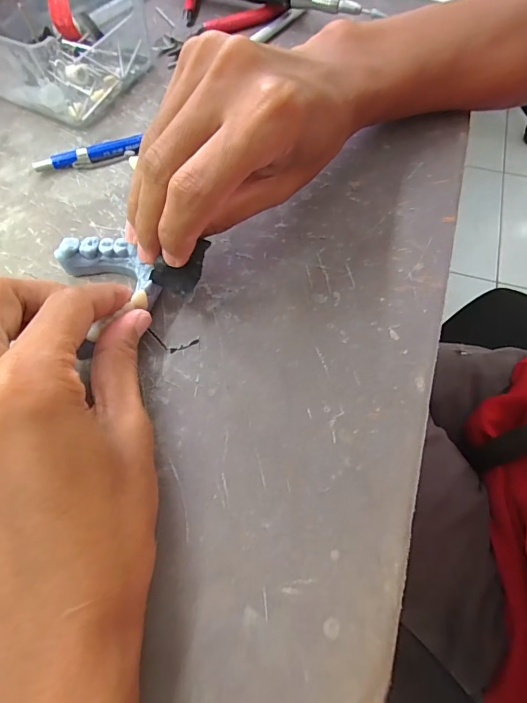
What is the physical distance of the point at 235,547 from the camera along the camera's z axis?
18.3 centimetres

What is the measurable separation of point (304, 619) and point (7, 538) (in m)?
0.108

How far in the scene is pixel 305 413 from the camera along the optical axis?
0.201 meters

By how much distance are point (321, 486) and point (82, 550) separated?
0.093 meters

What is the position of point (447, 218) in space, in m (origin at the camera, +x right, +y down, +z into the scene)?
(0.106, -0.078, 0.233)

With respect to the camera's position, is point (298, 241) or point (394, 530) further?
point (298, 241)

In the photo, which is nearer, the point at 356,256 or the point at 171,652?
the point at 171,652

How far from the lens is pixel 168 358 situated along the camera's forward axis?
0.211 m

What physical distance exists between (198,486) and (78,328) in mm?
84

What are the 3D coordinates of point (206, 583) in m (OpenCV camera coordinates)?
(-0.021, 0.087, 0.181)

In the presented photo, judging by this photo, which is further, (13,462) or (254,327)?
(254,327)

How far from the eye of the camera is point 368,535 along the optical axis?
7.18 inches

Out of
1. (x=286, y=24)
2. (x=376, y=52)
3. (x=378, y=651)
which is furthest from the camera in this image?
(x=286, y=24)

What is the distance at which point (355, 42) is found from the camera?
0.200m

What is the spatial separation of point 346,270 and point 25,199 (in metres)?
0.196

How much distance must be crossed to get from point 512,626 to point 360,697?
27.5 cm

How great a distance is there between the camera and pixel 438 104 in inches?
9.38

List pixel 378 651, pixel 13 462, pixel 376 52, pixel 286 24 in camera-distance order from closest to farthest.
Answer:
pixel 13 462
pixel 378 651
pixel 376 52
pixel 286 24

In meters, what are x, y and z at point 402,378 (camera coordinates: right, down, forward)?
(0.066, 0.011, 0.203)

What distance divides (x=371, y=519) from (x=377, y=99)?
0.203m

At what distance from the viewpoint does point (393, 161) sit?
0.250 m

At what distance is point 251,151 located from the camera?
15.1cm

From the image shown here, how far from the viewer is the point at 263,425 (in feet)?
0.656
